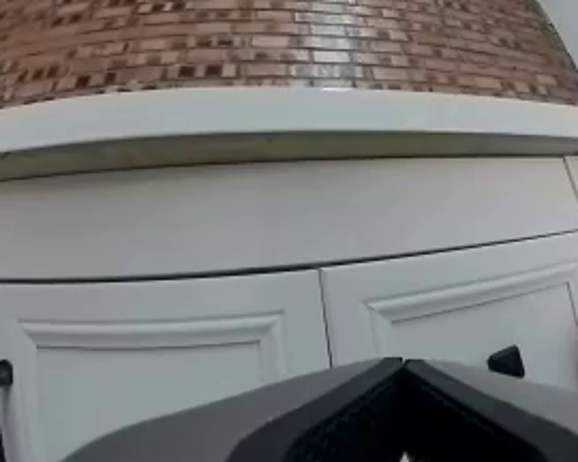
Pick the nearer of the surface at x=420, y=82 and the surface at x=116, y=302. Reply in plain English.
Out of the surface at x=420, y=82 and the surface at x=116, y=302, closest to the camera is the surface at x=116, y=302.
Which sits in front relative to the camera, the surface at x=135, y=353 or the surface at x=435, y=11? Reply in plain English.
Out of the surface at x=135, y=353 and the surface at x=435, y=11, closest to the camera is the surface at x=135, y=353.
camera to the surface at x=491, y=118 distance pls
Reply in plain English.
In camera coordinates, the surface at x=491, y=118 has a depth of 25 cm.
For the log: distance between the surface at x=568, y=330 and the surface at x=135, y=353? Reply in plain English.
distance from the surface at x=568, y=330 to the surface at x=135, y=353 is roughly 38 cm
